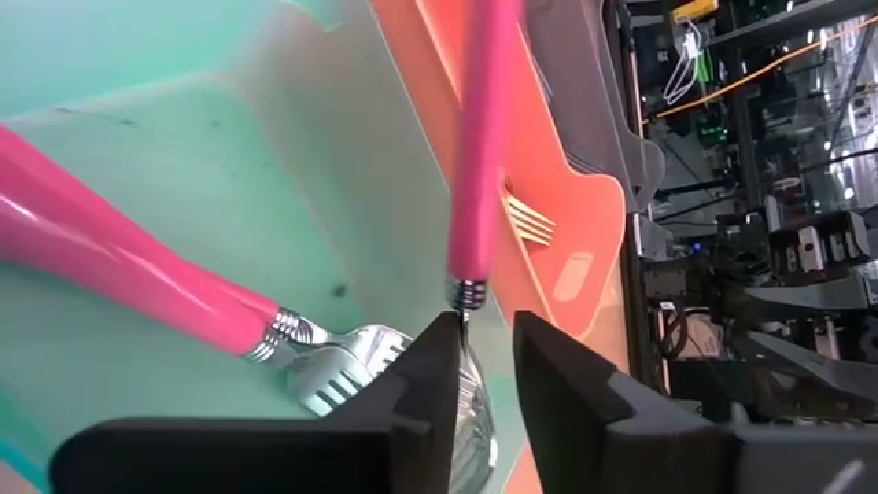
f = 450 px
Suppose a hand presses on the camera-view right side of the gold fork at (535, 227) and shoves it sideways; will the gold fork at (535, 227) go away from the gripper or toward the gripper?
Toward the gripper
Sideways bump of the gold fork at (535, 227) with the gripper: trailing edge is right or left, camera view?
Left
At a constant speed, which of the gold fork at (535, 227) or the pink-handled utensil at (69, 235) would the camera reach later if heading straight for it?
The gold fork
